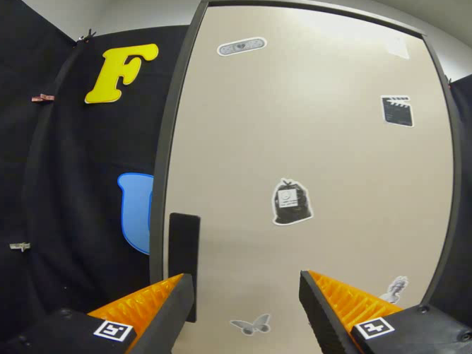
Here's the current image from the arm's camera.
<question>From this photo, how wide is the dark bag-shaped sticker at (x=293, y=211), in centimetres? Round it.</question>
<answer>Approximately 4 cm.</answer>
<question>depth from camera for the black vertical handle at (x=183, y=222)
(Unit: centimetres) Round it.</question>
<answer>Approximately 23 cm.</answer>
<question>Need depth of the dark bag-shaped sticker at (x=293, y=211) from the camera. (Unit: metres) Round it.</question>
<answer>Approximately 0.23 m.</answer>
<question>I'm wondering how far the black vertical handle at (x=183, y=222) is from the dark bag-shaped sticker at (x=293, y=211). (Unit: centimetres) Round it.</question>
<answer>Approximately 12 cm.</answer>
